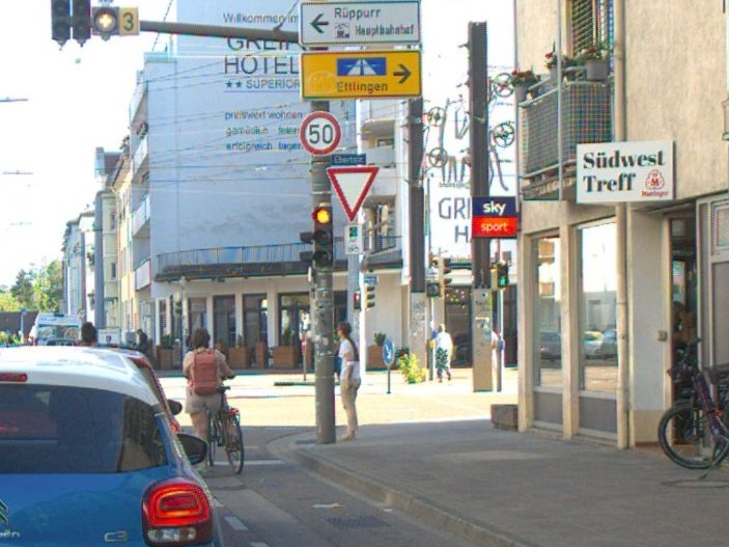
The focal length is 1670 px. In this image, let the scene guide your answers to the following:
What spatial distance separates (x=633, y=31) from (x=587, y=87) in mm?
766

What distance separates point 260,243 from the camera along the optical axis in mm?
74387

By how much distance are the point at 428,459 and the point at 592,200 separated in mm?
3259

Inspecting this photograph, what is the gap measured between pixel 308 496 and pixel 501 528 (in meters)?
4.58

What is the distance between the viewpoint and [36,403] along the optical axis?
5666mm

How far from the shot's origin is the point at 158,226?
242 ft

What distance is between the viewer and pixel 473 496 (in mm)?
14902

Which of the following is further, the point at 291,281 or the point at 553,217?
the point at 291,281

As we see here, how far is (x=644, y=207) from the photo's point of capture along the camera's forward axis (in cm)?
1937

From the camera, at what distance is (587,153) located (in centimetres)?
1838

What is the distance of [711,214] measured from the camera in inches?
685

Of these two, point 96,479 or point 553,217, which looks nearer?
point 96,479

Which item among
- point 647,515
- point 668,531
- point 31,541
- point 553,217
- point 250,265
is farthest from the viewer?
point 250,265

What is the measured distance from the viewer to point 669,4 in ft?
60.1

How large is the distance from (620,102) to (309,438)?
8015 millimetres

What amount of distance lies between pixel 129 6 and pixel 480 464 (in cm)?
891

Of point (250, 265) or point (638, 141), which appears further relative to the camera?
point (250, 265)

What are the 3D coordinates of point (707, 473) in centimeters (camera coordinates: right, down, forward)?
(320, 180, 1613)

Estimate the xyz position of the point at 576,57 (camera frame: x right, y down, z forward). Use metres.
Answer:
(2.40, -2.36, 19.75)

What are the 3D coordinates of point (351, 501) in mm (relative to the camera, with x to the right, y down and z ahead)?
(-137, 2088, 16114)

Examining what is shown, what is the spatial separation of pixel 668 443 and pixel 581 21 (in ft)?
22.1

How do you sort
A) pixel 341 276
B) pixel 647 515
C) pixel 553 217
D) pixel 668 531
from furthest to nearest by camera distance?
pixel 341 276 → pixel 553 217 → pixel 647 515 → pixel 668 531

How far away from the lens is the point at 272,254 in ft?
244
